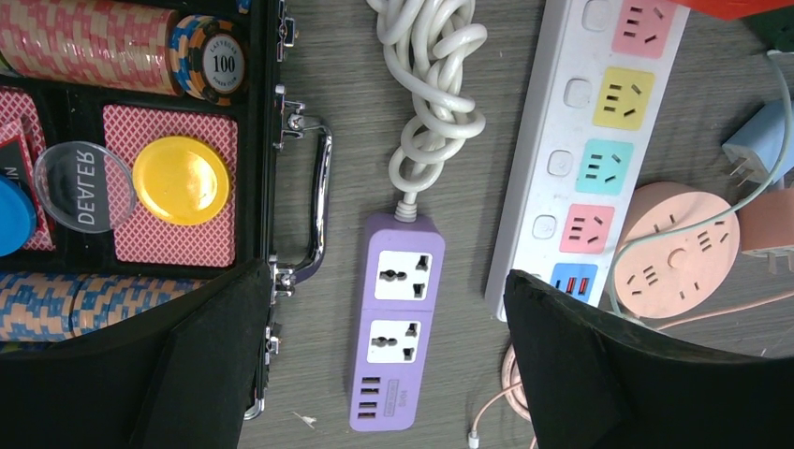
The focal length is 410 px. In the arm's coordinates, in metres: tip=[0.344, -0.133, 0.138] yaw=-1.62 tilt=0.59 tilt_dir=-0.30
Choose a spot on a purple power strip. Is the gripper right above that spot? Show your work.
Purple power strip: pixel (387, 376)
Going straight down, the gripper lands at: (360, 197)
Offset right in the image ≈ 0.013 m
Offset up in the image ≈ -0.123 m
Image right, in the arm's axes = (cos(yaw), sin(yaw)) = (cos(-1.62), sin(-1.62)) = (-0.049, -0.999)
Image up, in the arm's axes = (-sin(yaw), cos(yaw)) = (0.999, -0.049)
Move = offset right × image right + offset up × image up = 0.013 × (-0.049, -0.999) + (-0.123) × (0.999, -0.049) = (-0.124, -0.007) m
New position = tip + move = (0.344, -0.133) + (-0.124, -0.007) = (0.220, -0.140) m
Length of the move = √((-0.124)² + (-0.007)²) = 0.124 m
Lined up (within 0.02 m)? 0.124 ≥ 0.02, so no
